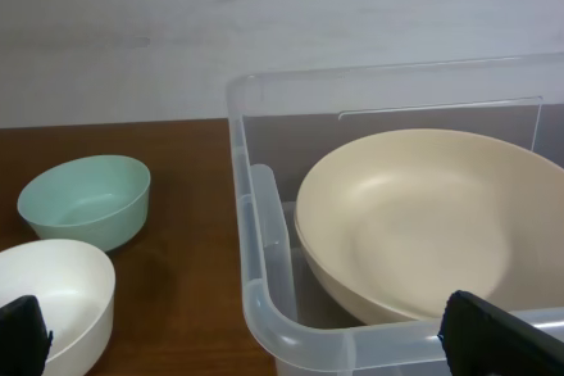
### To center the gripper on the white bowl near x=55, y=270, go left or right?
Left

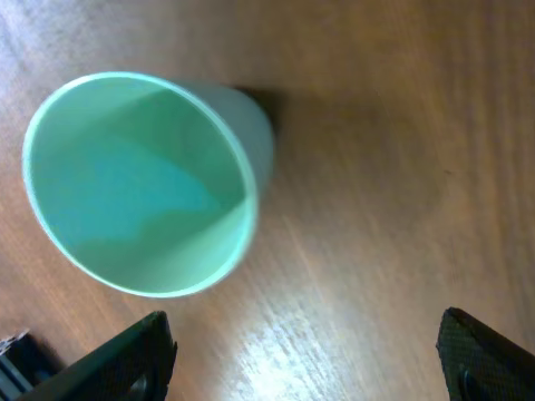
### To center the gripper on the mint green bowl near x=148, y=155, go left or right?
Left

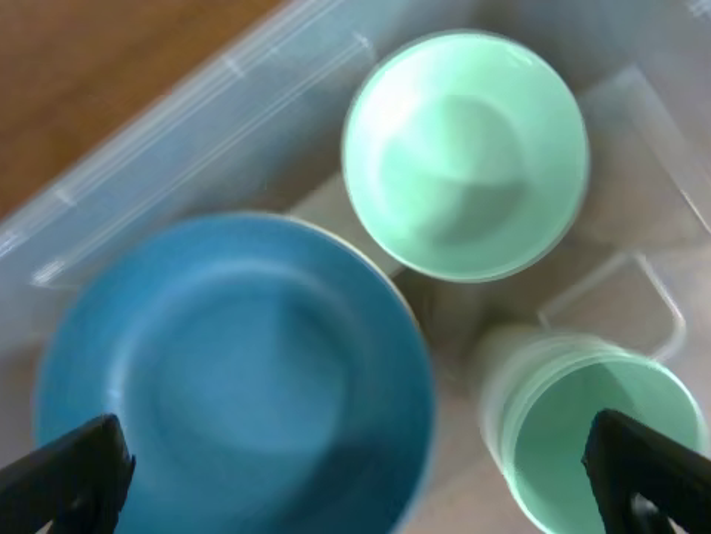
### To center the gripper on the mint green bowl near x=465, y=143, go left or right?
Right

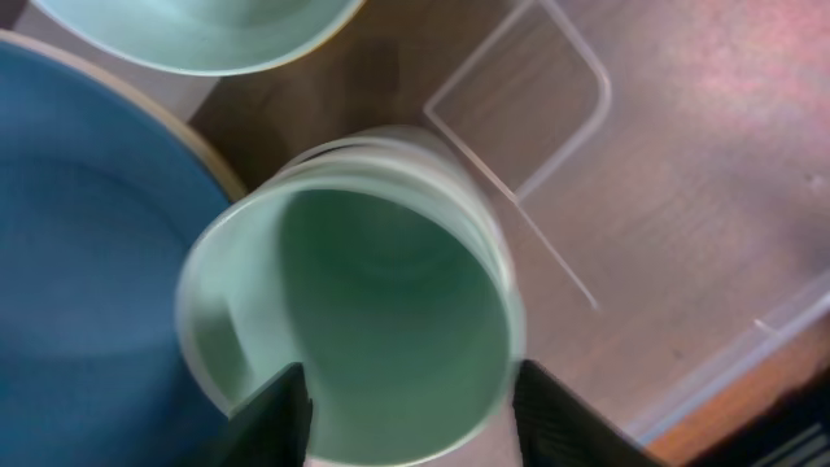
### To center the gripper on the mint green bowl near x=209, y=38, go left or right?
Left

